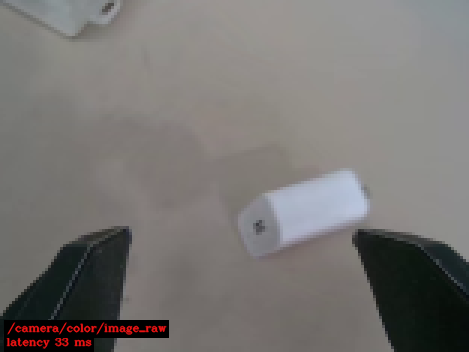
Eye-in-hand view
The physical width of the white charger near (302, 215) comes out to 0.9 inches.
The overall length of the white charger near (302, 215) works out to 2.3 inches.
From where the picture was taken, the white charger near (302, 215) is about 5.7 inches away.
